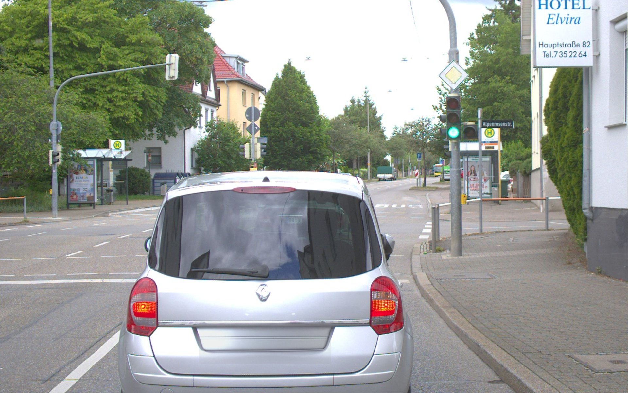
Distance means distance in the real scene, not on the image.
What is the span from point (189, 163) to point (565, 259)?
60.6 m

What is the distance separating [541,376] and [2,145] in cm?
4425

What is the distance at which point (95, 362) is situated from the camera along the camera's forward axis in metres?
9.30

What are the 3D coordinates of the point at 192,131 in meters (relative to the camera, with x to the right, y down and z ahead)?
(-8.33, -4.23, 78.22)

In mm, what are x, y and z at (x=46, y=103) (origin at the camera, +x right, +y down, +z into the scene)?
(-11586, -3875, 49008)

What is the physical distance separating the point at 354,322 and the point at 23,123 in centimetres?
4465

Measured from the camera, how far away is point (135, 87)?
61.2 meters

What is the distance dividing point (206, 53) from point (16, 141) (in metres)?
21.7

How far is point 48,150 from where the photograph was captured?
47.9 meters

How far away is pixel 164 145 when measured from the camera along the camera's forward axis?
78.6 meters

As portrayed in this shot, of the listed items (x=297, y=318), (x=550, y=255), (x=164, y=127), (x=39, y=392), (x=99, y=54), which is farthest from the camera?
(x=164, y=127)

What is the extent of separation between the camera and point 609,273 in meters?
15.6

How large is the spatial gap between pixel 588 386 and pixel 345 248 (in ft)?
8.60

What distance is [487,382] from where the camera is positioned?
8.60 metres

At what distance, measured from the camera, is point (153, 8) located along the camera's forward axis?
67.3m

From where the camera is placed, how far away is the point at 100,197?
173 ft

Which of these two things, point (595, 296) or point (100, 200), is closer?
point (595, 296)

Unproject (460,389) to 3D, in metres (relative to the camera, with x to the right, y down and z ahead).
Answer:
(1.09, 1.44, 8.26)

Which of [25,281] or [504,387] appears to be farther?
[25,281]

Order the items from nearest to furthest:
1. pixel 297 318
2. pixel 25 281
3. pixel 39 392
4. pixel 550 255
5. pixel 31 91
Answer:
1. pixel 297 318
2. pixel 39 392
3. pixel 25 281
4. pixel 550 255
5. pixel 31 91

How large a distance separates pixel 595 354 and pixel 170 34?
5958 centimetres

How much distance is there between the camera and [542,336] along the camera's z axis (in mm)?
10293

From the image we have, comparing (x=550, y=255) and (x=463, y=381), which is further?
(x=550, y=255)
